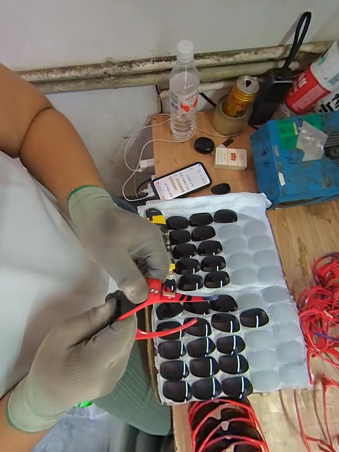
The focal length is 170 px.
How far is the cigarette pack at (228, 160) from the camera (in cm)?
49.5
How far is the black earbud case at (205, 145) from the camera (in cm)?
51.1
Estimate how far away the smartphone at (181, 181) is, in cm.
48.9
